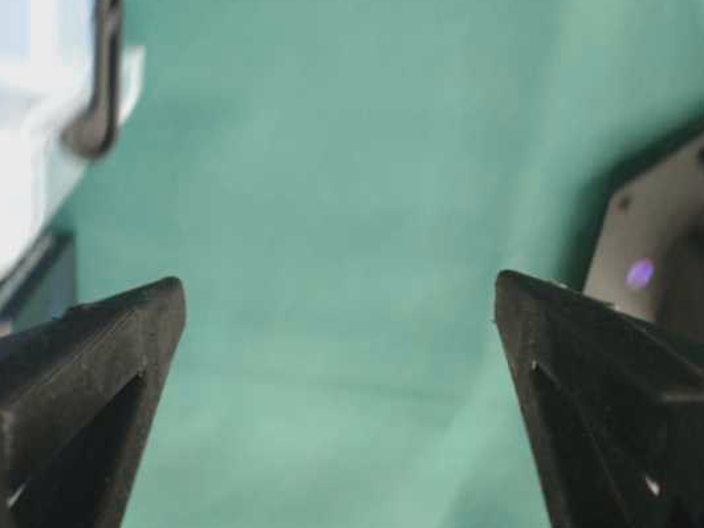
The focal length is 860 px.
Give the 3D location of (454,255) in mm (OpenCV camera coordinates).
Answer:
(51, -4, 433)

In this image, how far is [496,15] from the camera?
38.7 cm

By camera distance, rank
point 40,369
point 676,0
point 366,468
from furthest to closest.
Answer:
point 366,468 > point 676,0 > point 40,369

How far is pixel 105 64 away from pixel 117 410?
14.0 centimetres

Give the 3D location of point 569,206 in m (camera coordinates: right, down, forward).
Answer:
(0.107, -0.028, 0.425)

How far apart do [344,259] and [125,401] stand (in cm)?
30.3

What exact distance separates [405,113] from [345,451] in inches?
7.61

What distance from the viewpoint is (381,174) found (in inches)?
16.35

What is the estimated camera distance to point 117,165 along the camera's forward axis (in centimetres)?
41.2

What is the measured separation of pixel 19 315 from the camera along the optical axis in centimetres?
34.2

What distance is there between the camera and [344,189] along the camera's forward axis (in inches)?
16.45

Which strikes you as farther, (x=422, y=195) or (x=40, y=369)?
(x=422, y=195)

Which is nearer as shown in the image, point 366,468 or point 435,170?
point 435,170

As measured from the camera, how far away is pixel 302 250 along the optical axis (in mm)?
431

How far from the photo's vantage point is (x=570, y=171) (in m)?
0.418

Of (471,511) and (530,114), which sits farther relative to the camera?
(471,511)

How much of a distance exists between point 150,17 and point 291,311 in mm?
158

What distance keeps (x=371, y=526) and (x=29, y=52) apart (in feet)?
1.186

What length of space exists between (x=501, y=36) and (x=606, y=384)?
1.016ft

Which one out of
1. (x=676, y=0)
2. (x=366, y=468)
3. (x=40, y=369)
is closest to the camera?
(x=40, y=369)

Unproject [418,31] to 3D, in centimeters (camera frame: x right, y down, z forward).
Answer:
(3.0, -10.5, 38.9)

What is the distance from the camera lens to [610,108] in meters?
0.406

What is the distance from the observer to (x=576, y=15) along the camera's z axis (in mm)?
389
